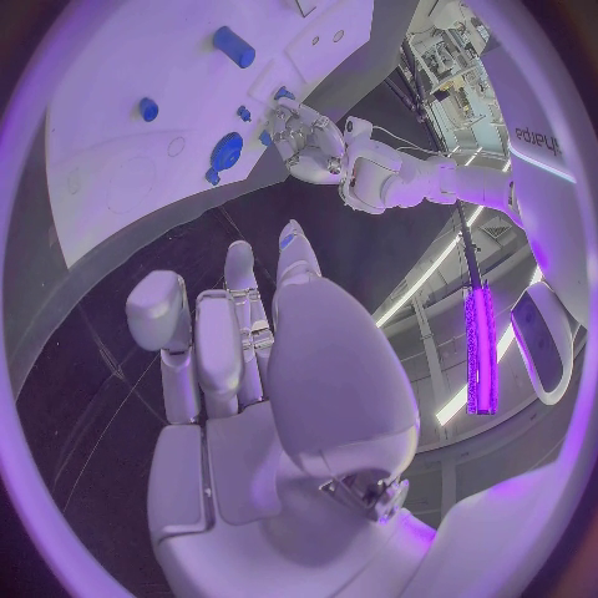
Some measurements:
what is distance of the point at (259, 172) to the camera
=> 0.44m.
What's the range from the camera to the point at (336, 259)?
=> 1.20m.
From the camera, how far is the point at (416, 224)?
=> 1.12m.
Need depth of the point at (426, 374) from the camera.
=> 2.00m.
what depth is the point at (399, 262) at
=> 1.22m.
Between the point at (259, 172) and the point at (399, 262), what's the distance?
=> 1.25m.
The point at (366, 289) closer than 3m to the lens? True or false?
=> True.
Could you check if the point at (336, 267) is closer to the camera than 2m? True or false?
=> True.
